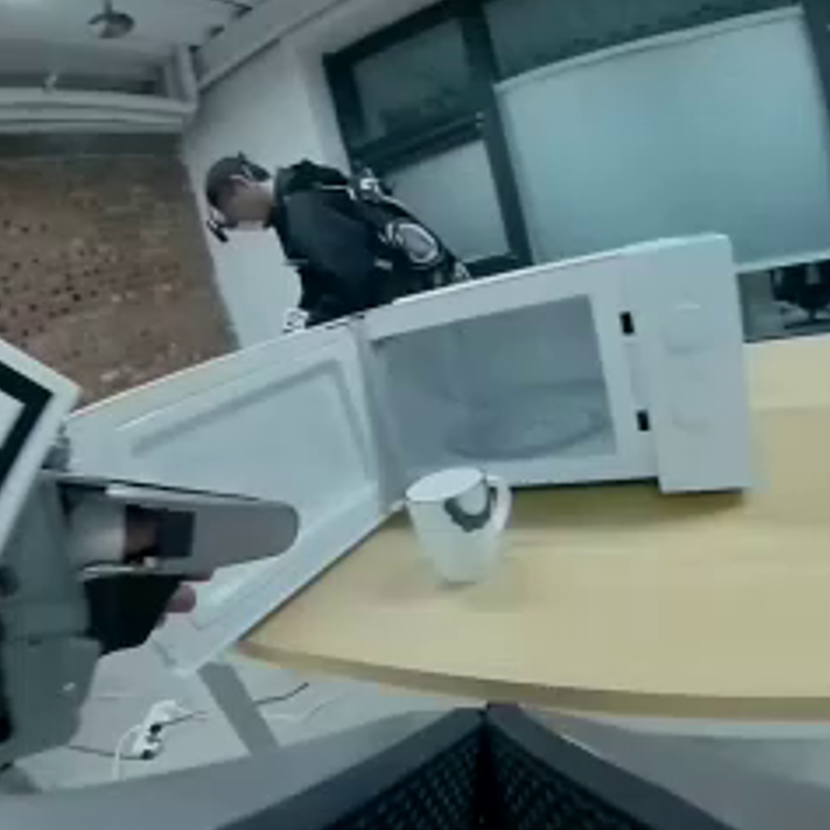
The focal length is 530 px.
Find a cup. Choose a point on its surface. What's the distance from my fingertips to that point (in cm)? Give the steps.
Where the fingertips would meet: pixel (459, 714), depth ≈ 10.7 cm
Cup: pixel (457, 520), depth ≈ 46.3 cm
Ahead = object depth - fingertip depth = 46.3 - 10.7 = 35.6 cm
Right of the fingertips ≈ -2.4 cm
Down from the fingertips ≈ -0.5 cm
Straight-line distance = √(ahead² + right² + down²) = √(35.6² + (-2.4)² + (-0.5)²) = 35.7 cm
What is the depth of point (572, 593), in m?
0.432
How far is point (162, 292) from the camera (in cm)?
291.5
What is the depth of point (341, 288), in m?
1.579
